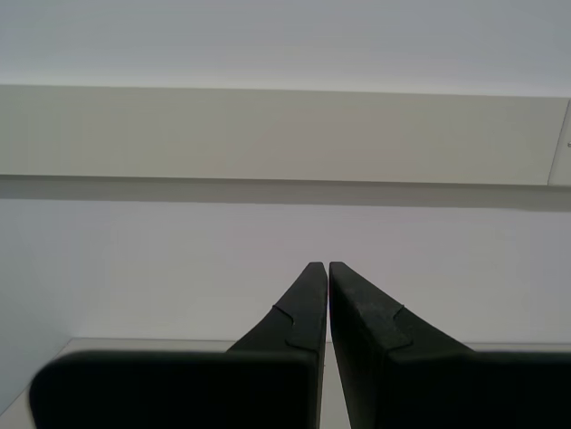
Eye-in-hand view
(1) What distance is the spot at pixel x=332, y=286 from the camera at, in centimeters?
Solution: 8.7 centimeters.
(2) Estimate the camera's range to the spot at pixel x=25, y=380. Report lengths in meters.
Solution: 0.591 meters.
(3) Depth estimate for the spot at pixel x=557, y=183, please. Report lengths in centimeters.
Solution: 52.5 centimeters.
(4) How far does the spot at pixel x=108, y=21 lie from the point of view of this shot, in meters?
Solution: 0.458 meters.
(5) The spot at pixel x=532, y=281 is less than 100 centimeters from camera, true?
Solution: Yes.
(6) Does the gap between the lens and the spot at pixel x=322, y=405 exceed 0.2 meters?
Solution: Yes.
